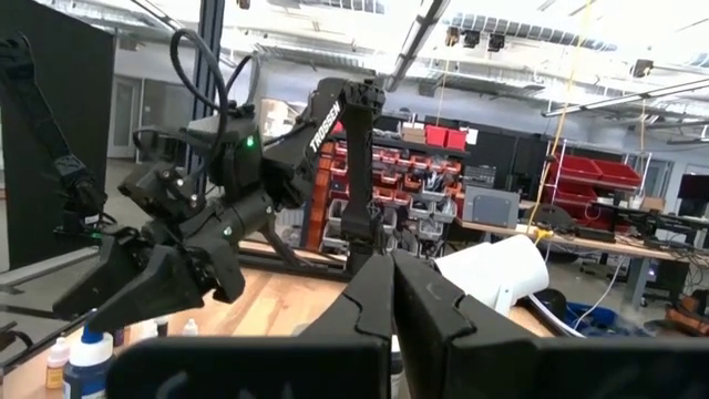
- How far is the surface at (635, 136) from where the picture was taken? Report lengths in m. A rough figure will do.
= 4.78
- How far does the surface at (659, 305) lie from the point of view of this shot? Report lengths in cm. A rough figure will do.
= 305
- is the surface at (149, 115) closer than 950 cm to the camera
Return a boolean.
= True
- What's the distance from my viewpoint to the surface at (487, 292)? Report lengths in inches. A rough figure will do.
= 21
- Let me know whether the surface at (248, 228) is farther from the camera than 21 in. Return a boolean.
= False
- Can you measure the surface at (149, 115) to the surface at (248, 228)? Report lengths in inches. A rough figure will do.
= 199
